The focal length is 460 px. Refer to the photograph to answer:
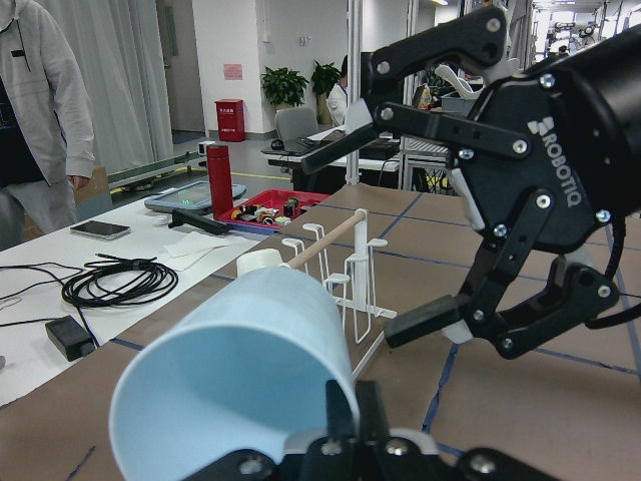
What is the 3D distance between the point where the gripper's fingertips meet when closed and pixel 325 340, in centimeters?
2.9

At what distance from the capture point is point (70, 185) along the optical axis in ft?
6.015

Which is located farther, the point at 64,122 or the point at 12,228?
the point at 12,228

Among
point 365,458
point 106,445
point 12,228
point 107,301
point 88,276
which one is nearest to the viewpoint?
point 365,458

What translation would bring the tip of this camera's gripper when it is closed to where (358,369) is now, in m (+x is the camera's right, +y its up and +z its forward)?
(0.033, -0.116, 0.464)

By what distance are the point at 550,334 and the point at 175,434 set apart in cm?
16.5

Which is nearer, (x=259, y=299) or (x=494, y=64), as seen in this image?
(x=259, y=299)

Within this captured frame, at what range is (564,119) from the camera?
0.628 feet

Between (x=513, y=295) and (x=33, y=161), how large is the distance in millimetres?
1700

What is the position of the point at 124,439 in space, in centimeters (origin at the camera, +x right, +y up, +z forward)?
(-6.5, -6.5, 15.0)

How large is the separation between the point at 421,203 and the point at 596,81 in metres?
1.129

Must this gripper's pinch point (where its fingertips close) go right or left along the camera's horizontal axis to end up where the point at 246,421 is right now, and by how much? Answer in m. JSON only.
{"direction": "left", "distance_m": 0.043}

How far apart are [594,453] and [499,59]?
485mm

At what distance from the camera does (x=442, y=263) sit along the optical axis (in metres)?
0.948

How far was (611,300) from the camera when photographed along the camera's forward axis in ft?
0.669

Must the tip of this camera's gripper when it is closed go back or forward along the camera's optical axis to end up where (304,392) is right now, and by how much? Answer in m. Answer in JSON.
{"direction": "forward", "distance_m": 0.034}

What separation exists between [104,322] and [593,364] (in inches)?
32.82

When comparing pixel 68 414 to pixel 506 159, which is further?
pixel 68 414

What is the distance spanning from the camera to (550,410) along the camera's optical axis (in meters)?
0.562

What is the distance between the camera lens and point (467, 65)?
0.203m

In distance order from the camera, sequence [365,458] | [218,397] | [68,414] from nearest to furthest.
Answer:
[365,458]
[218,397]
[68,414]

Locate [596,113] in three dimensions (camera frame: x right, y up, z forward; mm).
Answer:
(105, 49, 178)

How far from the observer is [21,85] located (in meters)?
1.576

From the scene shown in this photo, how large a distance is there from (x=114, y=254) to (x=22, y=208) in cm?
90.2

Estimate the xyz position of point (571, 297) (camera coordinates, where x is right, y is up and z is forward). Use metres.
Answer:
(0.110, -0.026, 0.207)

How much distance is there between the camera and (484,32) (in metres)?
0.194

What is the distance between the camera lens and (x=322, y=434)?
129mm
